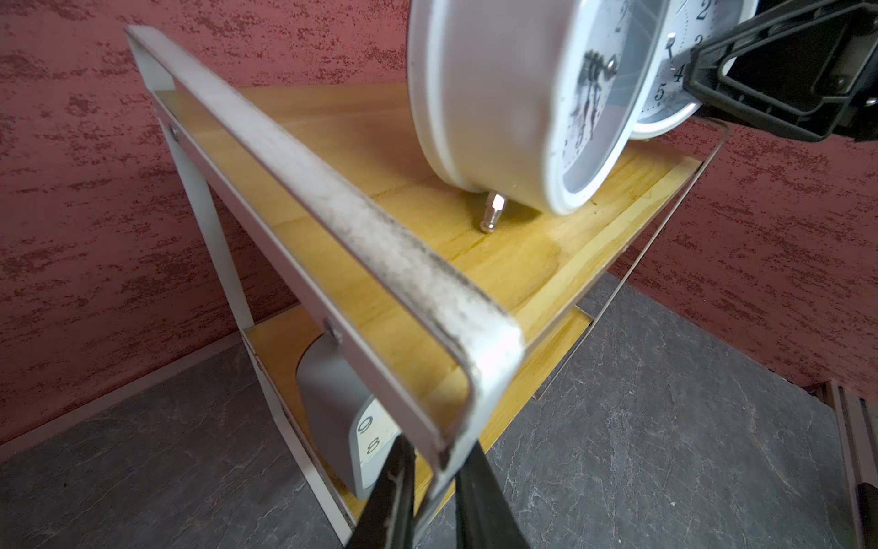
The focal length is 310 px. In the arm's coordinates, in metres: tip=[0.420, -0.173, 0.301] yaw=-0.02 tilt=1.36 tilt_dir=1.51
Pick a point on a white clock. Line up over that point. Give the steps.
White clock: at (532, 77)
Spot straight below the gripper: (436, 446)
Offset right in the image ~ 0.006 m
Offset up in the image ~ 0.034 m
Image right, in the arm's axes = (cos(yaw), sin(yaw)) = (cos(-0.02), sin(-0.02)) = (1.000, -0.020)
Image up, in the arm's axes = (-sin(yaw), cos(yaw)) = (0.020, 1.000)
Move = offset right * image right + offset up * image up = 0.006 * (1.000, -0.020) + 0.034 * (0.020, 1.000) = (0.007, 0.034) m
Target = tip + move = (0.420, -0.173) + (0.007, 0.034) = (0.427, -0.139) m
Length of the move = sqrt(0.007**2 + 0.034**2) = 0.035 m
Lined up to begin with (within 0.02 m)? 0.035 >= 0.02, so no
